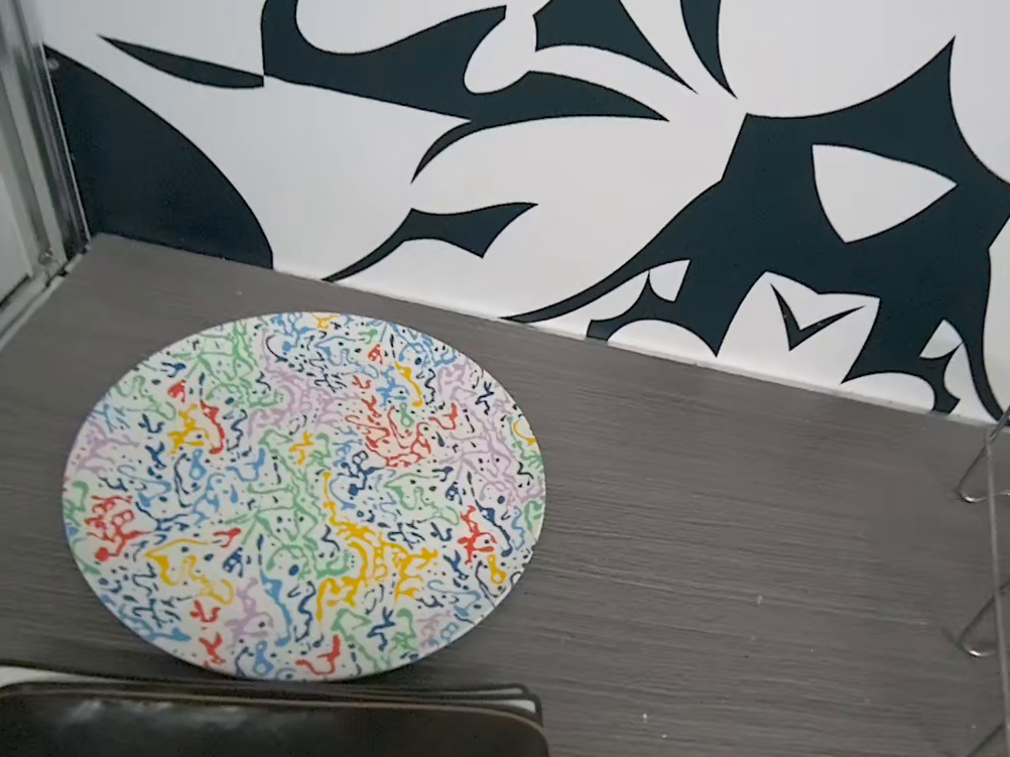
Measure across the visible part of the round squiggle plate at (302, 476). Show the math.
True size ≈ 24.8 cm
Edges: (64, 491), (543, 502)
Apparent size = √((543 − 64)² + (502 − 491)²) = 479 px
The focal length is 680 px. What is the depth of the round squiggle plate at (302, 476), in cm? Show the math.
Depth = focal length × true size / apparent size = 680 × 24.8 / 479 = 35.2 cm
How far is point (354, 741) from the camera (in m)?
0.258
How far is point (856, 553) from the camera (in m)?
0.461
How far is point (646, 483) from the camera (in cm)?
45.7
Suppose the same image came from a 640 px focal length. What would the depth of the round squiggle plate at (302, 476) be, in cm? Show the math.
Depth = focal length × true size / apparent size = 640 × 24.8 / 479 = 33.1 cm
